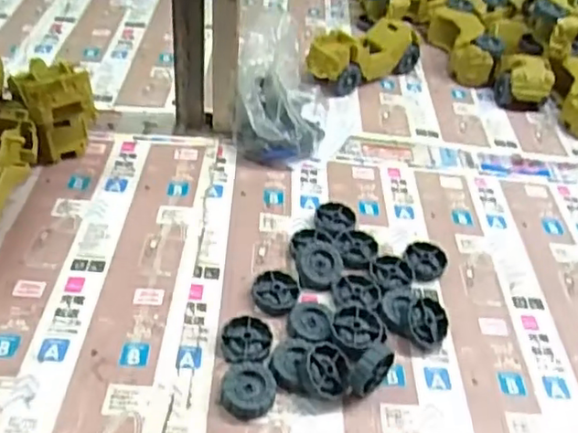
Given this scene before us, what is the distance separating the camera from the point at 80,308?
48.2cm

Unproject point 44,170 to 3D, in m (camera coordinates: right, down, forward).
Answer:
(-0.239, -0.045, 0.598)

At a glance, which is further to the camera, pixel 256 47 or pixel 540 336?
pixel 256 47

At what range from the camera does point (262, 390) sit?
43.0cm

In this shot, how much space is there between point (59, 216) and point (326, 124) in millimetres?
303

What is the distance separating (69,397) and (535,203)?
1.604 feet

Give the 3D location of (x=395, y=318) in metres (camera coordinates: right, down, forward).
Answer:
(0.086, 0.083, 0.495)

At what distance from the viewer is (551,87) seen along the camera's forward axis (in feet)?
2.467

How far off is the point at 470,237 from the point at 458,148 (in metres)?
0.147

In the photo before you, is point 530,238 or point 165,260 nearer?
point 165,260

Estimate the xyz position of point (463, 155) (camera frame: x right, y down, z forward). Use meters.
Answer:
(0.197, -0.069, 0.693)

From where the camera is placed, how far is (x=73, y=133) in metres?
0.603

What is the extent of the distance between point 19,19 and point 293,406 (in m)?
0.677

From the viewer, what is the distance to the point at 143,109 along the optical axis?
687 millimetres

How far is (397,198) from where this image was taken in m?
0.627

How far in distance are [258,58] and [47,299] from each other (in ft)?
1.063

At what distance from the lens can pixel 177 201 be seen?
1.910 ft

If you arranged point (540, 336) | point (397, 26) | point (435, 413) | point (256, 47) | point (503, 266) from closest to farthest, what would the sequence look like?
point (435, 413) < point (540, 336) < point (503, 266) < point (256, 47) < point (397, 26)

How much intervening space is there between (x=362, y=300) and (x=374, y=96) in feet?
1.120

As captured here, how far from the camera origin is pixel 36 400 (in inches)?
16.56

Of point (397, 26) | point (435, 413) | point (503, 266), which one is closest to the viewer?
point (435, 413)

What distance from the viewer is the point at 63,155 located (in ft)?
2.008

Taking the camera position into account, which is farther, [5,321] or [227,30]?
[227,30]
